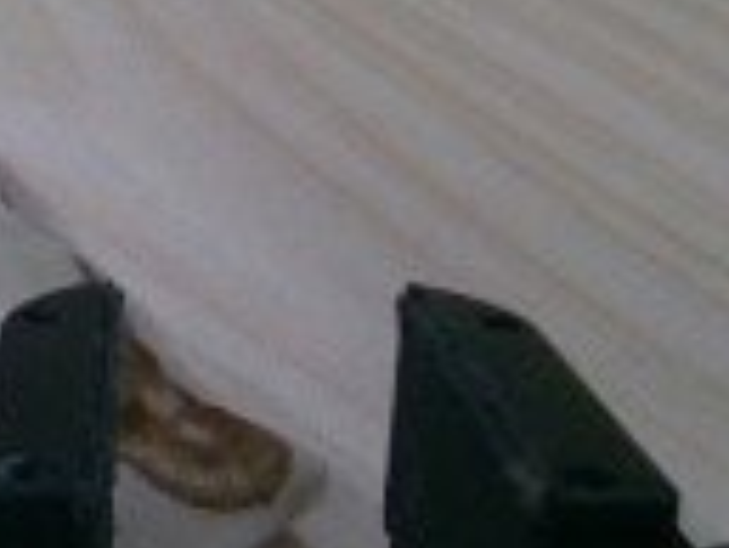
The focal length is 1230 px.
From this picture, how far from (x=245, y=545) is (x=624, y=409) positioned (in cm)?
6.2

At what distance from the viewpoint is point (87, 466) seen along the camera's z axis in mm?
72

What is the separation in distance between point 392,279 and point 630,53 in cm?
4.9

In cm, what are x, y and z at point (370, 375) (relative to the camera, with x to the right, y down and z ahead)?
(0.0, 1.2, 14.8)

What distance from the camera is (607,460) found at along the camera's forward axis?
0.077 metres

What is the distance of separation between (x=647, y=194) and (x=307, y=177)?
0.139 feet

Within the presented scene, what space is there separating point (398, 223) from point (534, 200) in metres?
0.017

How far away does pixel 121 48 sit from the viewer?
16.8 centimetres

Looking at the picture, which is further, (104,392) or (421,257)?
(421,257)

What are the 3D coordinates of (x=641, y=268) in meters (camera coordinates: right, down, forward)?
(0.033, -0.001, 0.159)

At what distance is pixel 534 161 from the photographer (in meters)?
0.165

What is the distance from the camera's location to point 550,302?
0.508 feet

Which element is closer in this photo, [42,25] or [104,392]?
[104,392]

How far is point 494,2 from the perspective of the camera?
0.178 metres

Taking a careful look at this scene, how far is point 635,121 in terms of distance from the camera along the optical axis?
0.170 metres

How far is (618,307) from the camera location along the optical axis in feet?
0.510

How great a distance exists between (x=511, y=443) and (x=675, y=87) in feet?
0.348

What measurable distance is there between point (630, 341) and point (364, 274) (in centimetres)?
3.2

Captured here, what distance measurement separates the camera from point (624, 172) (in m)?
0.166

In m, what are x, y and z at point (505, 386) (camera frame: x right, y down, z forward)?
(0.009, 0.008, 0.085)
